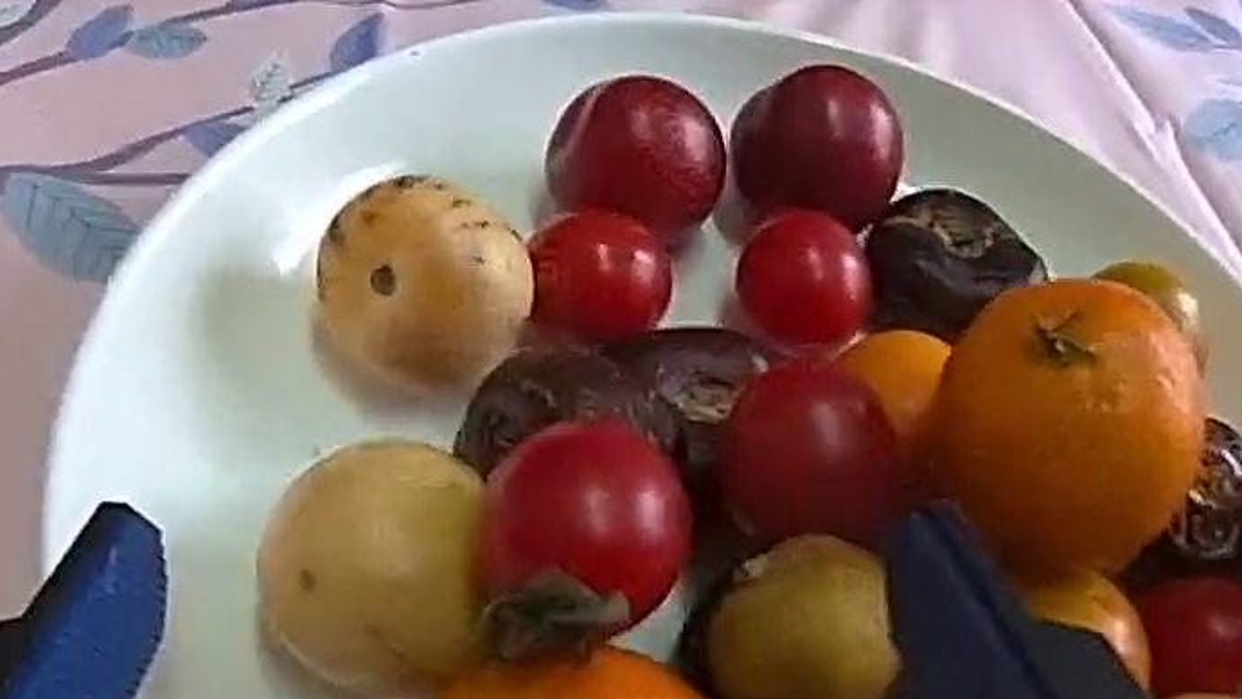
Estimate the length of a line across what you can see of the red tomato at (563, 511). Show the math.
True span: about 2.8 cm
Endpoints: (482, 498), (691, 534)
Span in the image = sqrt((691 - 482)^2 + (534 - 498)^2) = 212 px
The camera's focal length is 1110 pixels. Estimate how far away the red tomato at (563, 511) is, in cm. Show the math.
Depth = focal length * true span / span in the image = 1110 * 2.8 / 212 = 14.7 cm
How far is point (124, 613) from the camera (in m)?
0.10
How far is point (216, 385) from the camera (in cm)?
19.5
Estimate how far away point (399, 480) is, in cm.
15.6
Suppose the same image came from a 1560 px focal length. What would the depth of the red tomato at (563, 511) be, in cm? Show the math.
Depth = focal length * true span / span in the image = 1560 * 2.8 / 212 = 20.6 cm
